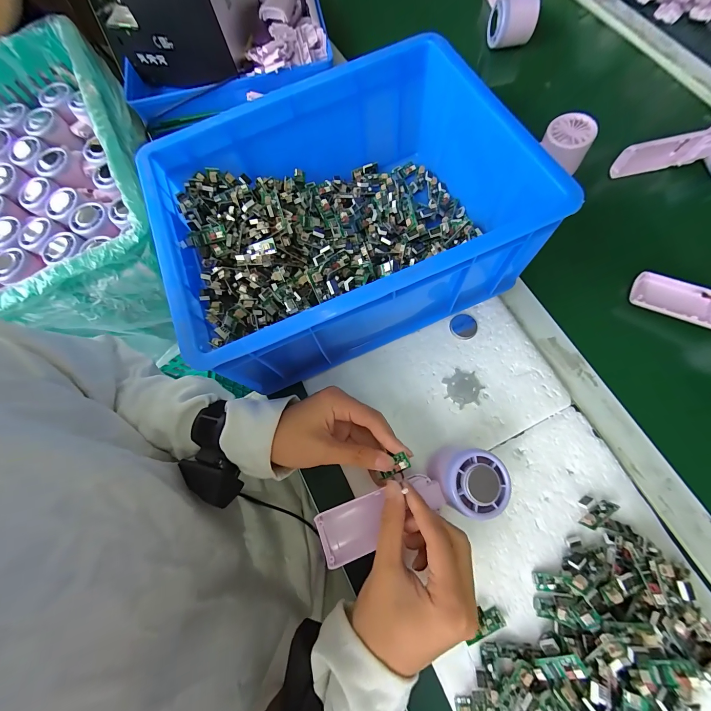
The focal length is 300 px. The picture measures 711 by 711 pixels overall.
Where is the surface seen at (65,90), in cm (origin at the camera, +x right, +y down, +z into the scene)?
(-47.3, -43.2, 49.2)

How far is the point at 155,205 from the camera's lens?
0.284 meters

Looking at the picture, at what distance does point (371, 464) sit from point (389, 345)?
137 mm

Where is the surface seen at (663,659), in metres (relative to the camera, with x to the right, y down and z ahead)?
(0.237, 0.234, 0.232)

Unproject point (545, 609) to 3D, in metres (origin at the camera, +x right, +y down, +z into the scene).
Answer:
(0.170, 0.226, 0.268)

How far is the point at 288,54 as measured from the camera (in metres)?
0.431

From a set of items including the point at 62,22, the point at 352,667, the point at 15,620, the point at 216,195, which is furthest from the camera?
the point at 62,22

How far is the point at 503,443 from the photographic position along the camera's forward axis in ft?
1.034

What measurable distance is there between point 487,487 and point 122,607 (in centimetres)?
26.3

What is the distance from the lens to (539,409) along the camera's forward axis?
0.318 metres

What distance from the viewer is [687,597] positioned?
0.238m

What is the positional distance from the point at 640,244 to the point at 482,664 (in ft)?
2.047

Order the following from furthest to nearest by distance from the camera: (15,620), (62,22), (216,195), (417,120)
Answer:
1. (62,22)
2. (417,120)
3. (216,195)
4. (15,620)

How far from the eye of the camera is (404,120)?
372 millimetres

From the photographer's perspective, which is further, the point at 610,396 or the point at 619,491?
the point at 610,396

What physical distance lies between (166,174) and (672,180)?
0.648 meters

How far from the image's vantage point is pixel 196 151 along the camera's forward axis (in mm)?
317

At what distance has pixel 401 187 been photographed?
38.8 cm

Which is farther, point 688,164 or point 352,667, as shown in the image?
point 688,164

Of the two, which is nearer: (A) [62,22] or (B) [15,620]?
(B) [15,620]

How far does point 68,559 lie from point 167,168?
352 millimetres

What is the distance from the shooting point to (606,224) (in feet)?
1.612

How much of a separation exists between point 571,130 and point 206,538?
595 millimetres
